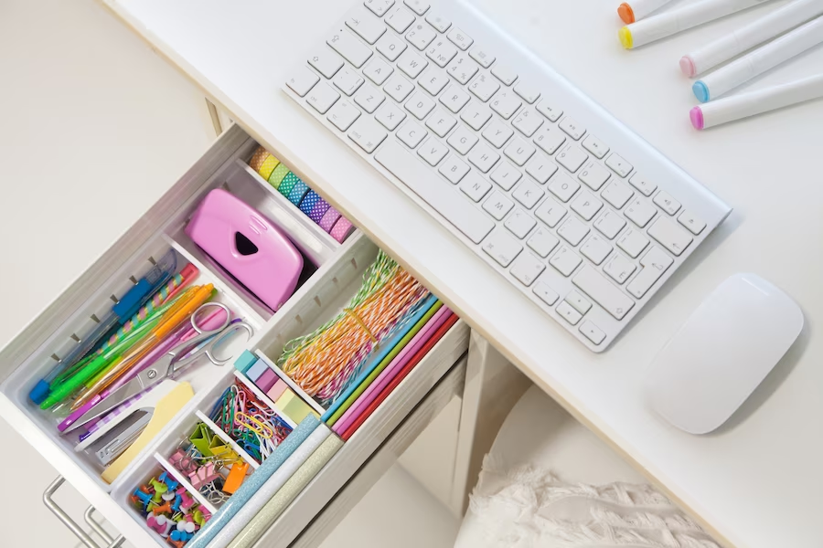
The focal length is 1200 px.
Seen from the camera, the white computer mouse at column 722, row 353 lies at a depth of 76 centimetres.
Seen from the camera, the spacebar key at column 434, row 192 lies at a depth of 80 centimetres.
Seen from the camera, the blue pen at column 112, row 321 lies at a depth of 98 centimetres.
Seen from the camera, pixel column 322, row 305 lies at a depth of 96 centimetres.
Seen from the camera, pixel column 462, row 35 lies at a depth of 83 centimetres.
